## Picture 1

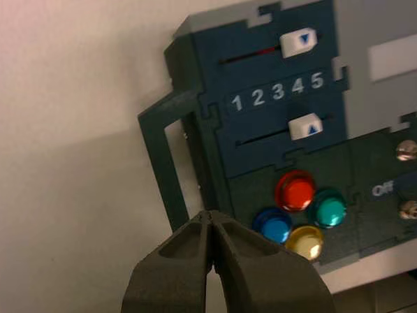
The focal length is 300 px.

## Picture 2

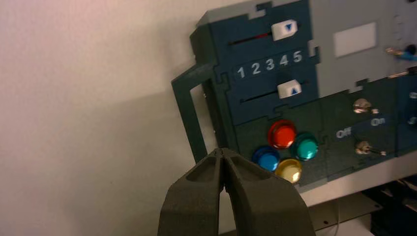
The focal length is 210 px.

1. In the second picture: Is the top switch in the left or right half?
Right
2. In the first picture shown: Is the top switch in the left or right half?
Right
